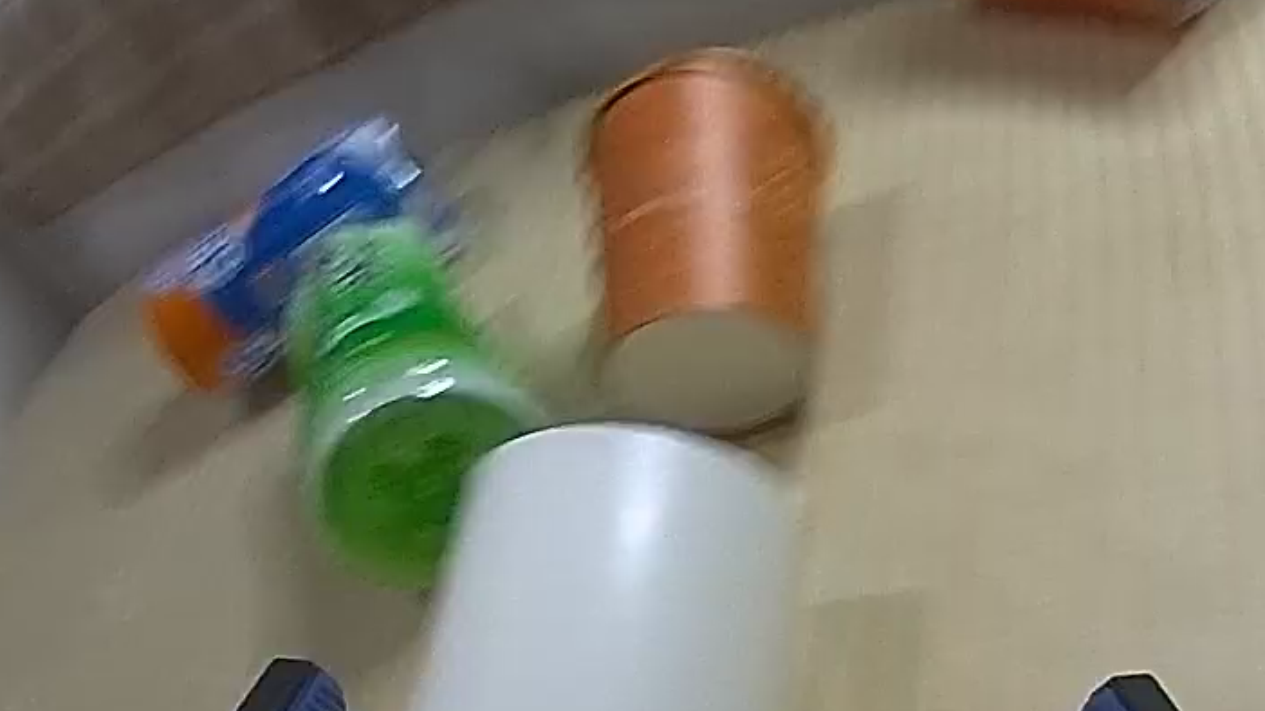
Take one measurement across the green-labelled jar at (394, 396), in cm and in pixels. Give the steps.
True size ≈ 5.6 cm
Endpoints: (303, 454), (481, 341)
Size in pixels = sqrt((481 - 303)^2 + (454 - 341)^2) = 211 px
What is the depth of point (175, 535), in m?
0.397
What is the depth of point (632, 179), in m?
0.291
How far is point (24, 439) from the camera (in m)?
0.549
